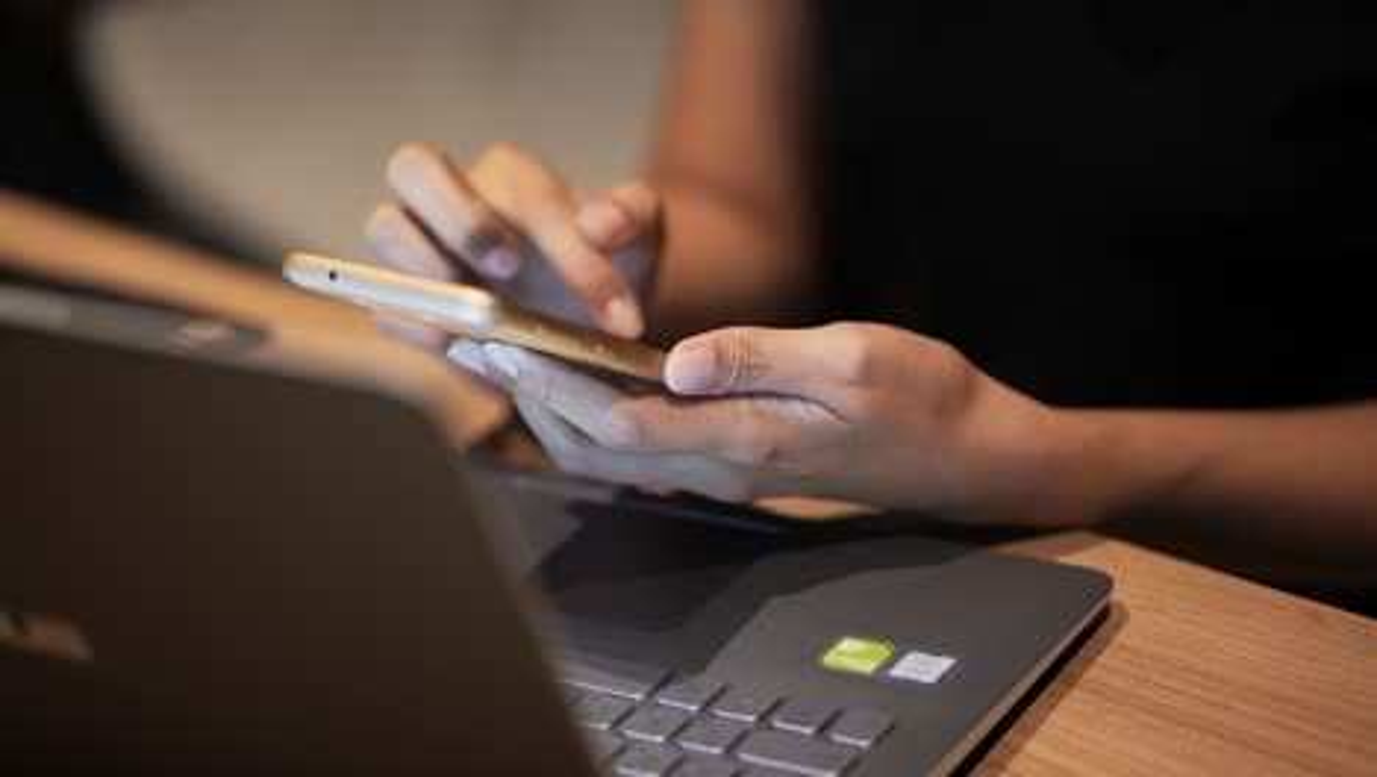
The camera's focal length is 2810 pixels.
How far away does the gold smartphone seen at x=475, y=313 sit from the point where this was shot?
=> 30.2 in
